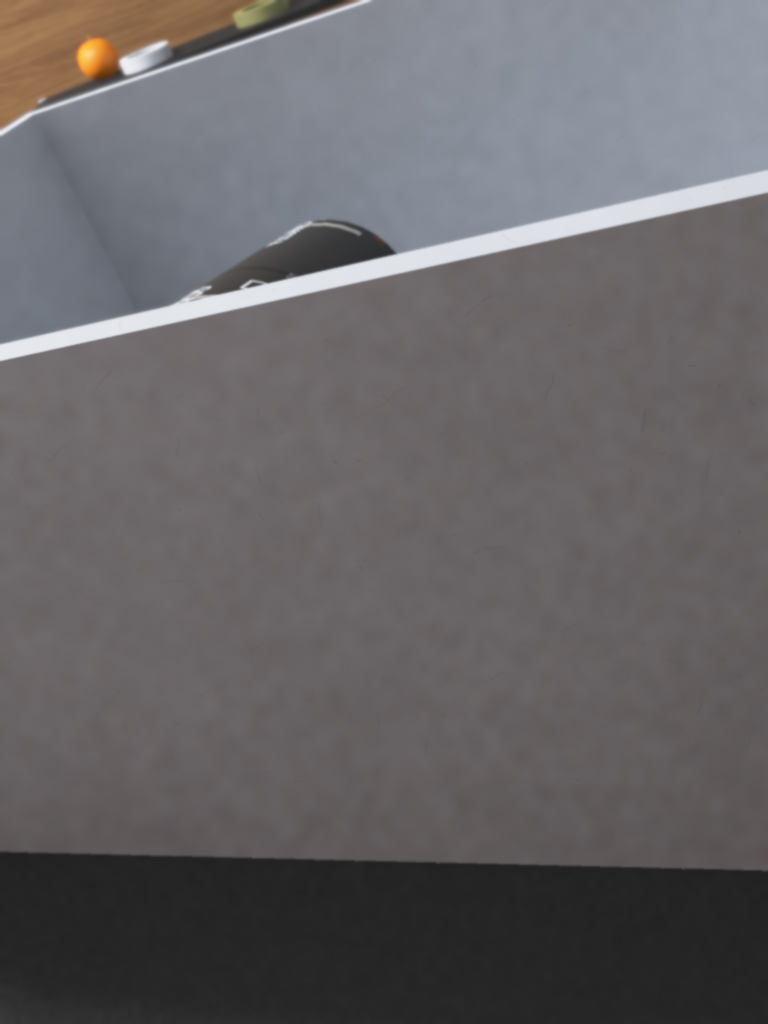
> Which one is deeper in the image, pixel <249, 730> or pixel <191, 558>?
pixel <249, 730>
> Pixel <590, 618> and pixel <63, 731>: which of them is farther from the lens?
pixel <63, 731>
> Determine the distance from pixel <590, 618> to pixel <306, 381>. No need to be exact.
7 cm
> How much is the distance from pixel <754, 574> to pixel <288, 331>? No need to be exact.
10 cm
